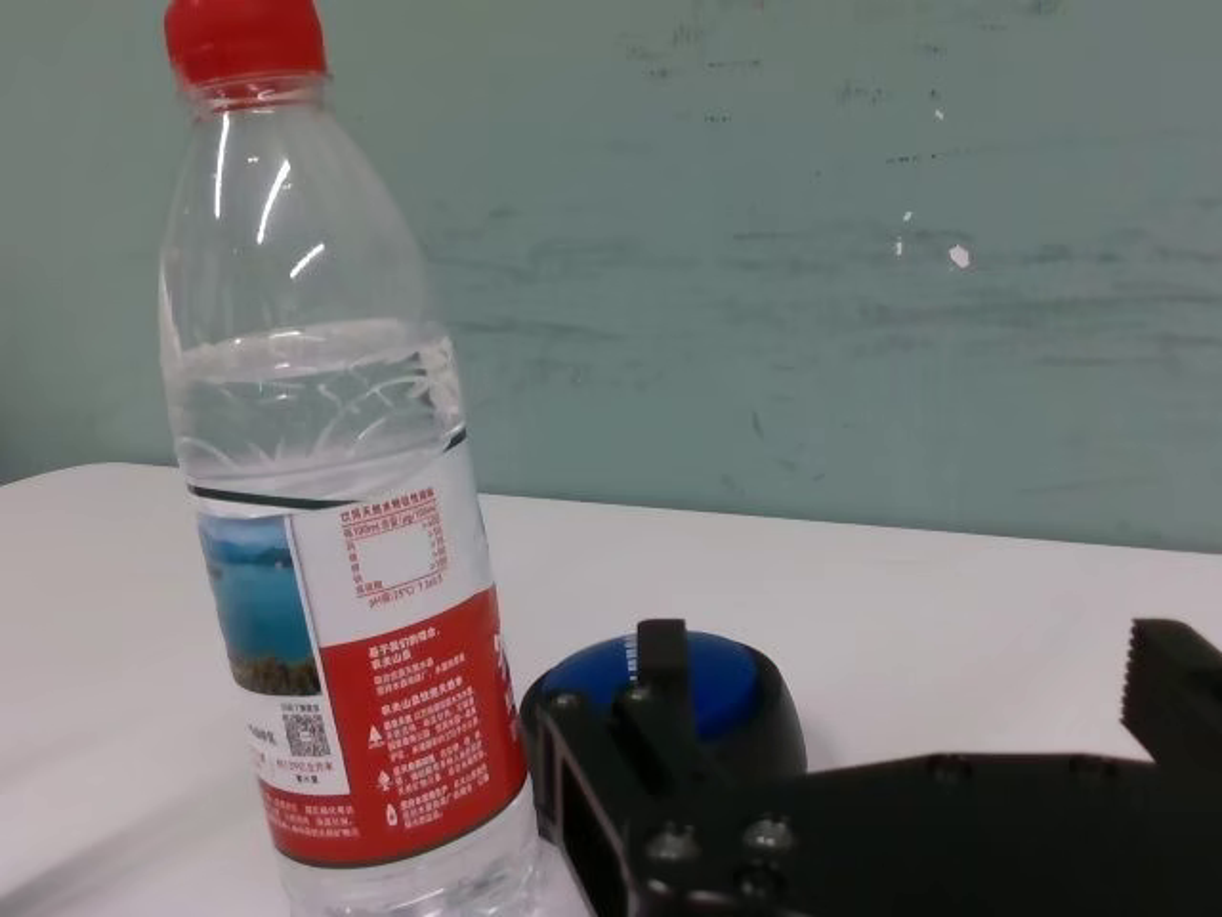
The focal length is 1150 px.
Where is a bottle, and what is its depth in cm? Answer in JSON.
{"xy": [316, 400], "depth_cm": 24.1}
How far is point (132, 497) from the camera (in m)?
0.806
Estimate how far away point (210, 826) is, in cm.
36.2
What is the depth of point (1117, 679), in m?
0.377
